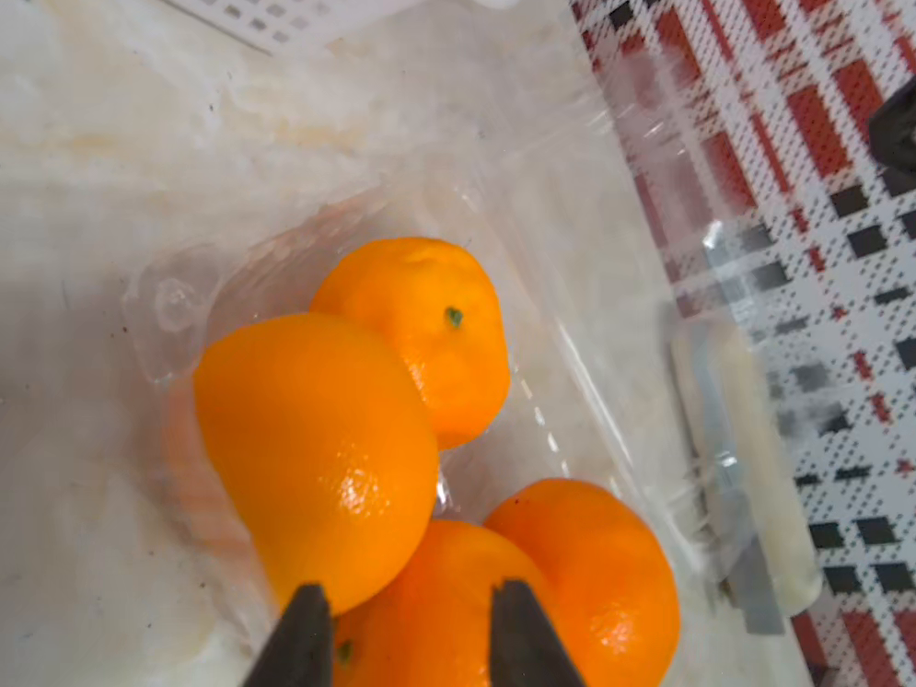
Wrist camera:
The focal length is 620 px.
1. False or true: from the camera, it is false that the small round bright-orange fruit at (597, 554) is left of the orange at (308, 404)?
true
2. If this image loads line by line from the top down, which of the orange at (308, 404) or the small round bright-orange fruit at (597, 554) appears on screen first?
the orange
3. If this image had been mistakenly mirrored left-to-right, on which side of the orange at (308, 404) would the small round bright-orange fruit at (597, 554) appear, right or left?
left
